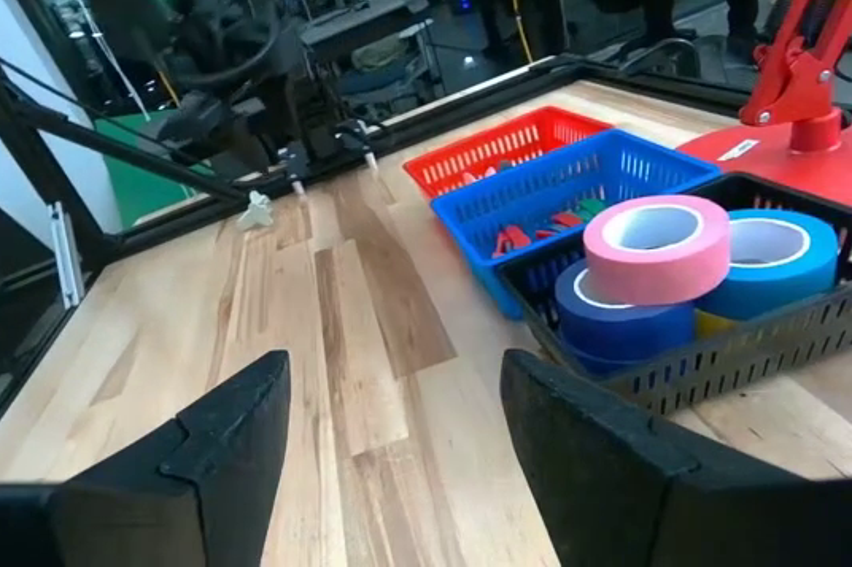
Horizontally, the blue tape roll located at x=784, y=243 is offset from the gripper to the right.
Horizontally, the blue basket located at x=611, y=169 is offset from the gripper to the right.
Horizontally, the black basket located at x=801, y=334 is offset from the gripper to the right.
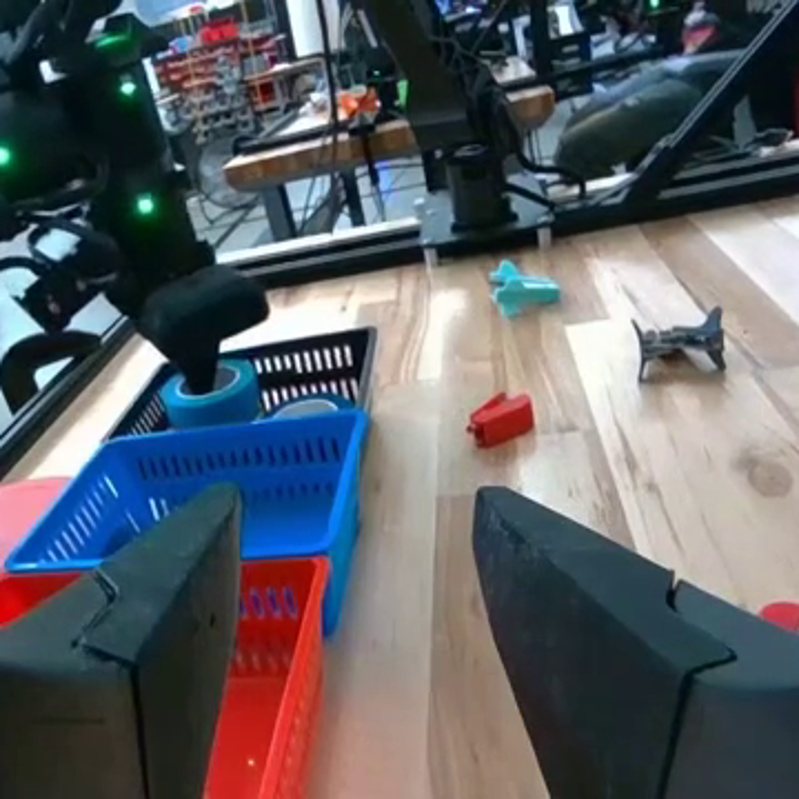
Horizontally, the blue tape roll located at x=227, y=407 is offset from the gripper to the left.
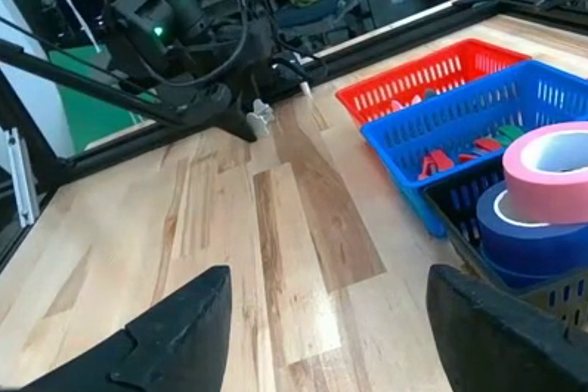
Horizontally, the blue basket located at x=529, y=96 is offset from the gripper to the right.
